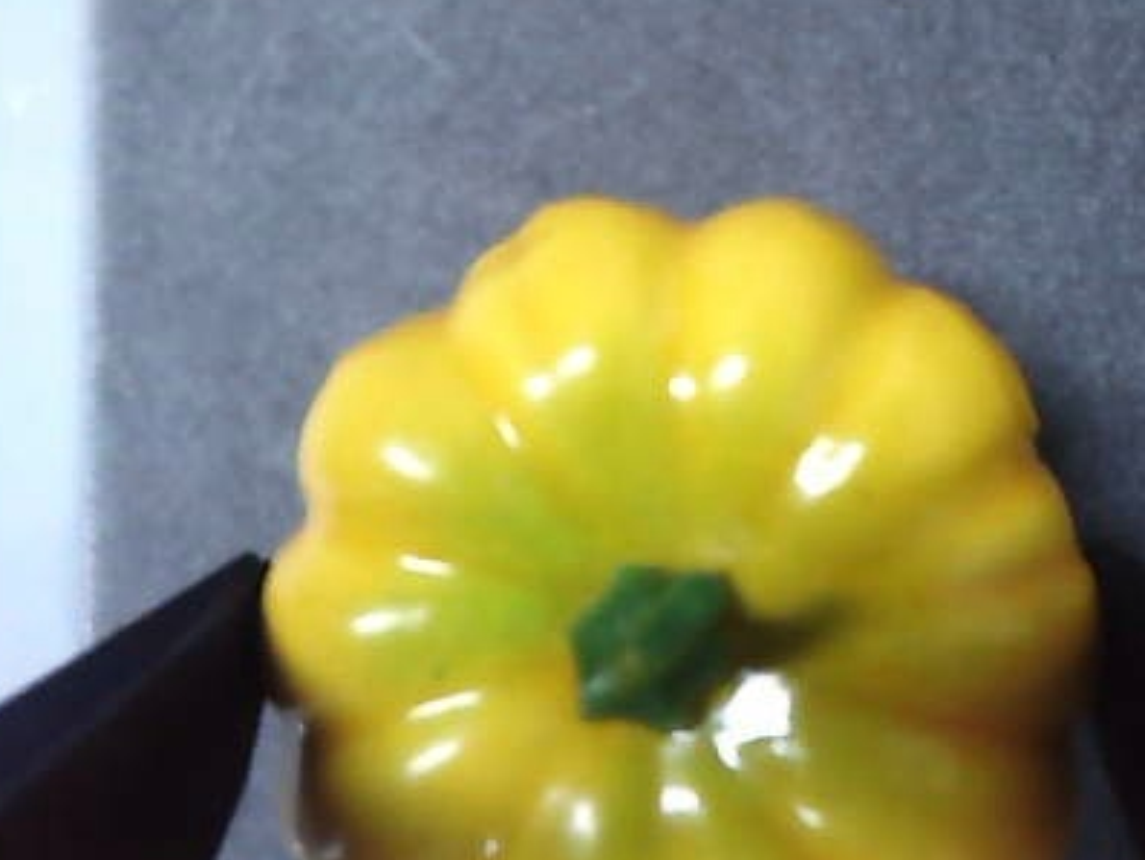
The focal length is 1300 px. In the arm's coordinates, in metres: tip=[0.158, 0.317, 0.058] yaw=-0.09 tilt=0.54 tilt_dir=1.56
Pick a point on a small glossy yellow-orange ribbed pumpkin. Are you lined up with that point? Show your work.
Small glossy yellow-orange ribbed pumpkin: at (679, 575)
Going straight down, the gripper lands at: (681, 594)
Offset right in the image ~ 0.000 m
Offset up in the image ~ 0.003 m
Image right, in the arm's axes = (cos(yaw), sin(yaw)) = (cos(-0.09), sin(-0.09)) = (0.996, -0.090)
Image up, in the arm's axes = (-sin(yaw), cos(yaw)) = (0.090, 0.996)
Move = offset right * image right + offset up * image up = 0.000 * (0.996, -0.090) + 0.003 * (0.090, 0.996) = (0.000, 0.003) m
Target = tip + move = (0.158, 0.317) + (0.000, 0.003) = (0.158, 0.320) m
Distance to move = sqrt(0.000**2 + 0.003**2) = 0.003 m
Lined up (within 0.02 m)? 0.003 < 0.02, so yes
